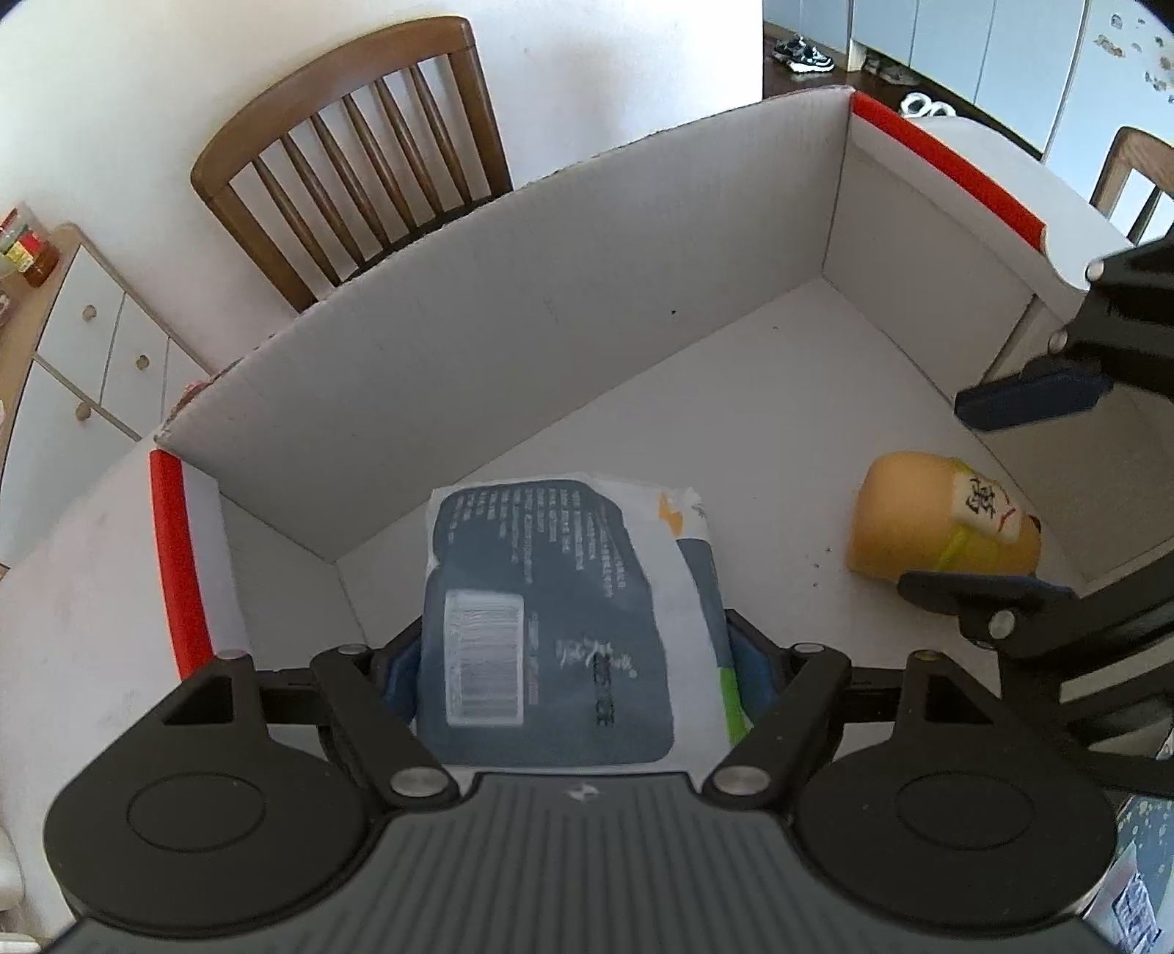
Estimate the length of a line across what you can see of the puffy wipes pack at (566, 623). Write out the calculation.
Physical size ≈ 7.2 cm
Opposite edges: (423, 615), (726, 633)
Size in pixels = √((726 - 423)² + (633 - 615)²) = 304 px
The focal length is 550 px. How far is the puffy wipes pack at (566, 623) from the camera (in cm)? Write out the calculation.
Depth = focal length × physical size / size in pixels = 550 × 7.2 / 304 = 13.0 cm
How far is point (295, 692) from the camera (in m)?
0.085
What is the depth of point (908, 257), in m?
0.183
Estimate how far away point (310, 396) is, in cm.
15.3
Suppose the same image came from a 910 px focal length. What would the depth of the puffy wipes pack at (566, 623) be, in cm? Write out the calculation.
Depth = focal length × physical size / size in pixels = 910 × 7.2 / 304 = 21.6 cm
